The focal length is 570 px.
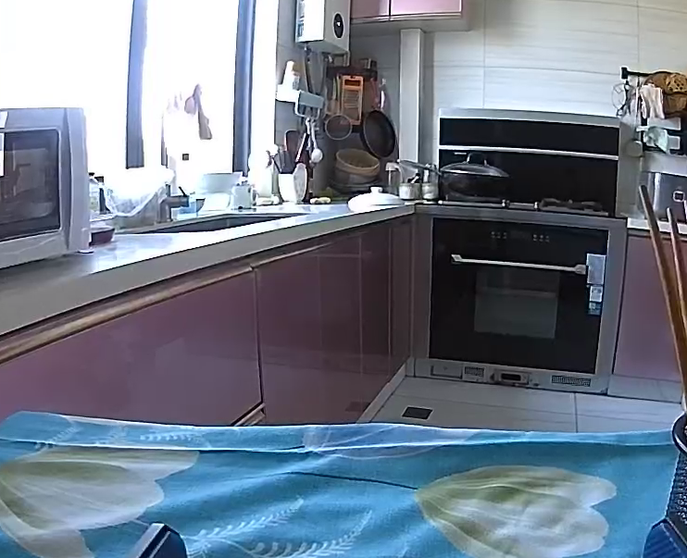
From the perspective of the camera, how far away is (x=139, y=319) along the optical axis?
0.843 meters

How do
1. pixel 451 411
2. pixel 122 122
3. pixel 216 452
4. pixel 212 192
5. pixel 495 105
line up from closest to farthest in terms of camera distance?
pixel 216 452 → pixel 122 122 → pixel 212 192 → pixel 451 411 → pixel 495 105

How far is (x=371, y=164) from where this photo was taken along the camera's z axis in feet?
9.377

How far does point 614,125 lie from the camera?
8.147 ft

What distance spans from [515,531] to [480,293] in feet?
7.126

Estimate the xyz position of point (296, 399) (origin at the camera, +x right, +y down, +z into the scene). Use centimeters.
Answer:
(-12.2, 30.5, 144.0)

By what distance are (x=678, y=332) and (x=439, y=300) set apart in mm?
2249

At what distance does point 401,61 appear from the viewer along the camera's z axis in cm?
284.7

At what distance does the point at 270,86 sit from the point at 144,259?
5.651ft

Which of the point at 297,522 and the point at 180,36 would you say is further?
the point at 180,36

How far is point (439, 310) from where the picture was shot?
8.173ft

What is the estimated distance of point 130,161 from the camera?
1762 millimetres

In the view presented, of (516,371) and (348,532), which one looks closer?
(348,532)

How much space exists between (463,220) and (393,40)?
45.72 inches

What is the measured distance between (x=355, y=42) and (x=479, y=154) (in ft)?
3.033

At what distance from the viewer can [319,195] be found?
2.636 meters

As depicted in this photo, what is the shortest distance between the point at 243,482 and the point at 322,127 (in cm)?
252.3

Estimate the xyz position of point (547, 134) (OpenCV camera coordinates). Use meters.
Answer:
(0.965, -0.728, 2.597)

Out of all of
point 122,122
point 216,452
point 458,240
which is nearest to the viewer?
point 216,452

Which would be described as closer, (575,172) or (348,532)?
(348,532)

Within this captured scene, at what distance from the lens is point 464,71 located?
2.811 metres

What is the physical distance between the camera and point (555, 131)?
258.6cm

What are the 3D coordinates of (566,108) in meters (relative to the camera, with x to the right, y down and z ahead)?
(1.091, -0.896, 2.653)
